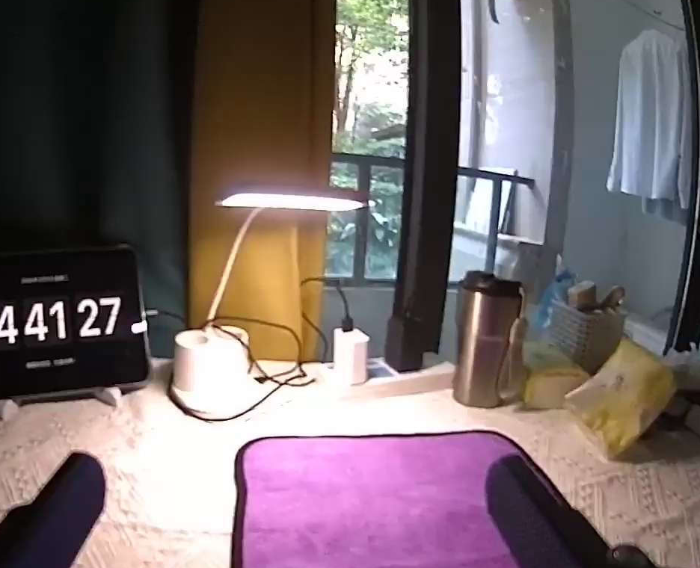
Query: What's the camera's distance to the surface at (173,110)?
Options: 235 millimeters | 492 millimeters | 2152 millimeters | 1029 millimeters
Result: 492 millimeters
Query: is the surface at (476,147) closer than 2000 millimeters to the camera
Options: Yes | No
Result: No
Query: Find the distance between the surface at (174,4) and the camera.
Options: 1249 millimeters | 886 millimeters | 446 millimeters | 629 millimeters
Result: 446 millimeters
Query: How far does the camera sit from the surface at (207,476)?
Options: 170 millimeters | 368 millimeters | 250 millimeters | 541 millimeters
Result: 368 millimeters
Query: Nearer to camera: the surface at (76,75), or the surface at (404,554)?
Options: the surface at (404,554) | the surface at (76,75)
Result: the surface at (404,554)
